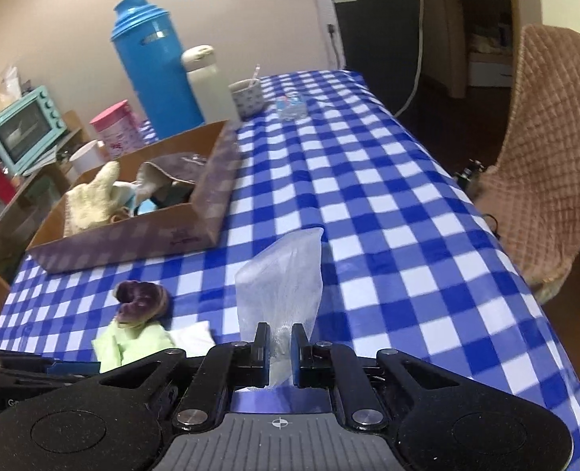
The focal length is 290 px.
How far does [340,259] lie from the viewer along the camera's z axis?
0.919 ft

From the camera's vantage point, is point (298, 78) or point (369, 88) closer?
point (298, 78)

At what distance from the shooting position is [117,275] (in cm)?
33.9

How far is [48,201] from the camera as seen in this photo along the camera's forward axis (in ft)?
3.341

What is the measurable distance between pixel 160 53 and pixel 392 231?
1.662 ft

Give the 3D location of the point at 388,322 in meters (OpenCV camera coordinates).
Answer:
(0.080, 0.068, 0.224)

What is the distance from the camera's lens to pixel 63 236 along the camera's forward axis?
429 mm

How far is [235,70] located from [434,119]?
5.161 feet

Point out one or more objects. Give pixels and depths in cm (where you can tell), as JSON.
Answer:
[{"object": "clear bag", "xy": [284, 278]}, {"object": "quilted chair", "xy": [548, 181]}, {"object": "checked tablecloth", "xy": [380, 221], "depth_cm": 30.4}, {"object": "cardboard box", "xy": [128, 242], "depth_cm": 32.3}]

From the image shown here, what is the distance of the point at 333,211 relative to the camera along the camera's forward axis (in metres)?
0.330

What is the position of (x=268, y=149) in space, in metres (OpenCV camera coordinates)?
(-0.033, -0.140, 0.471)

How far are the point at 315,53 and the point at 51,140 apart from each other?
1264mm

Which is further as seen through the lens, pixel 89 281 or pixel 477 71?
pixel 477 71

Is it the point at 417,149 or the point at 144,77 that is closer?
the point at 417,149

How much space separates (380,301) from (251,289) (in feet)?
0.408

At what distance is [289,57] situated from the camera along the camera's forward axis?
1119mm

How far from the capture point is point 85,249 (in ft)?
1.100

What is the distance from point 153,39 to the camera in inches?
16.68
